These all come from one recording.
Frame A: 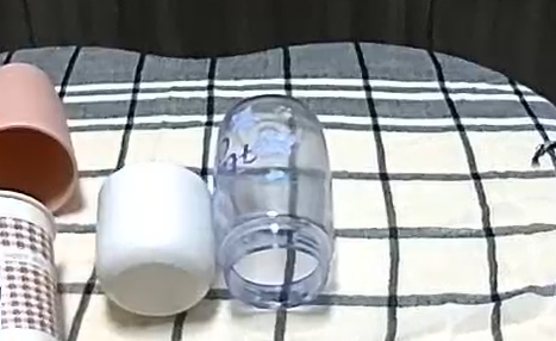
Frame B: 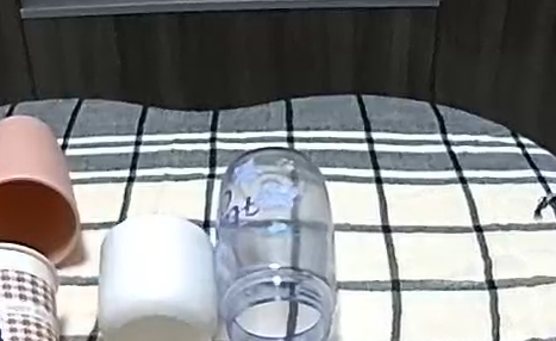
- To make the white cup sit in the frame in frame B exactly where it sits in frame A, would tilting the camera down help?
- Yes.
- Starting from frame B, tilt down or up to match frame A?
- Down.
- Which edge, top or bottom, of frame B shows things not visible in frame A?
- Top.
